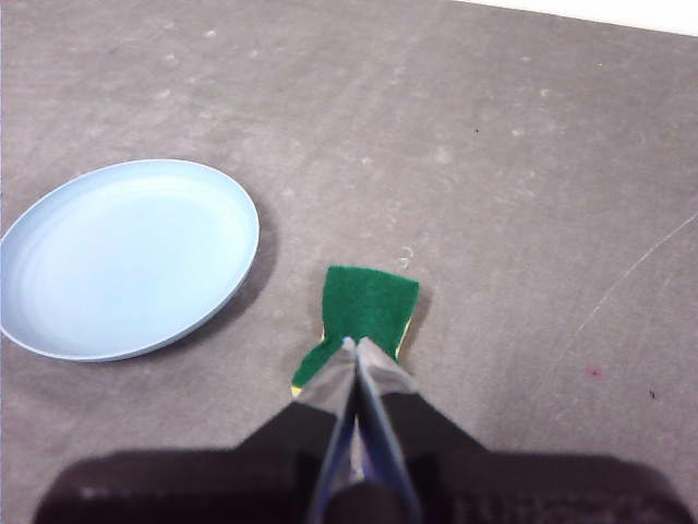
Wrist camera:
### What's the distance from my viewpoint to the cloth at (370, 309)?
Roughly 334 mm

### What's the distance from my viewpoint to the spot at pixel (406, 214)?
Roughly 435 mm

### What's the distance from my viewpoint to the spot at pixel (592, 298)?
Roughly 375 mm

### What's the distance from my viewpoint to the spot at pixel (493, 114)?
Roughly 526 mm

### What's the distance from my viewpoint to the spot at pixel (59, 457)?
Roughly 304 mm

### What's the distance from my viewpoint to the spot at pixel (488, 45)?
Roughly 620 mm

### Compute the depth of the spot at pixel (358, 349) in camera coordinates.
Roughly 124 mm

